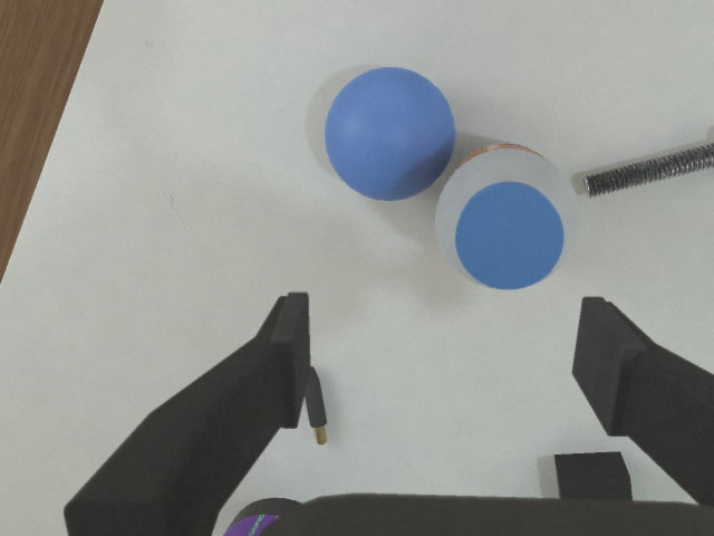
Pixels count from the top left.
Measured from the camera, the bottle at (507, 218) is 170 mm away.
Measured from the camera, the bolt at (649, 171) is 242 mm away.
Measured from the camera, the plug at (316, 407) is 301 mm away.
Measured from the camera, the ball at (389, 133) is 219 mm away.
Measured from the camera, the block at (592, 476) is 267 mm away.
